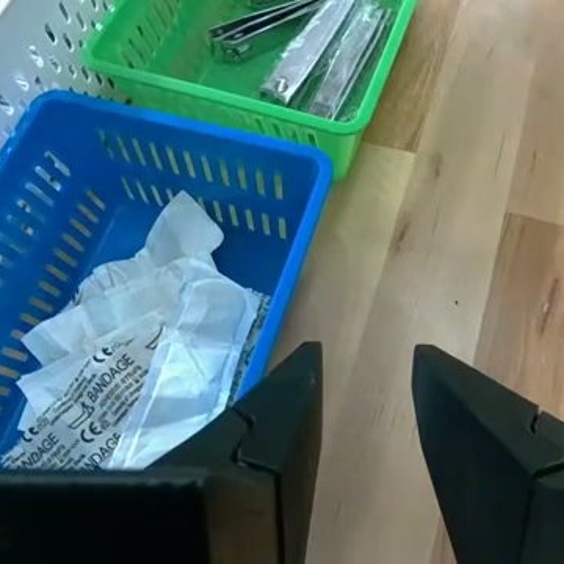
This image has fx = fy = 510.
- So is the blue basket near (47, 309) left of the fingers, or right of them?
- left
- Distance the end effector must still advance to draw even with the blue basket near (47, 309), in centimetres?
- around 9.0 cm
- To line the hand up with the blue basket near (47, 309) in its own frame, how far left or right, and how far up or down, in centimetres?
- left by 12.1 cm, then down by 2.2 cm
